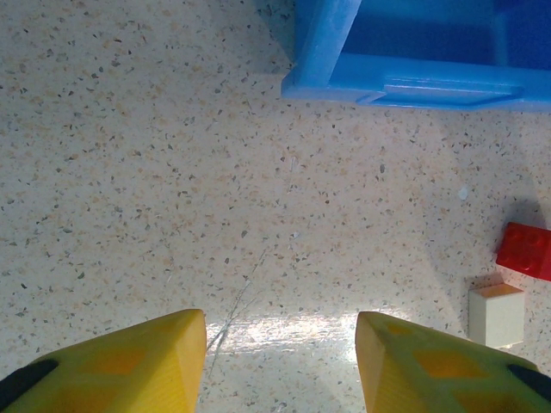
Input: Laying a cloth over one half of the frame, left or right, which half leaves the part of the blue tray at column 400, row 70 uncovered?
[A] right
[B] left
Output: [B] left
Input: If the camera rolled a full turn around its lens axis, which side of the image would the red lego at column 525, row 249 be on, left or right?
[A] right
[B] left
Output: [A] right
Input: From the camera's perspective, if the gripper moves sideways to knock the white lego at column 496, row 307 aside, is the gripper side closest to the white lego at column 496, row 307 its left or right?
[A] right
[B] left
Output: [A] right
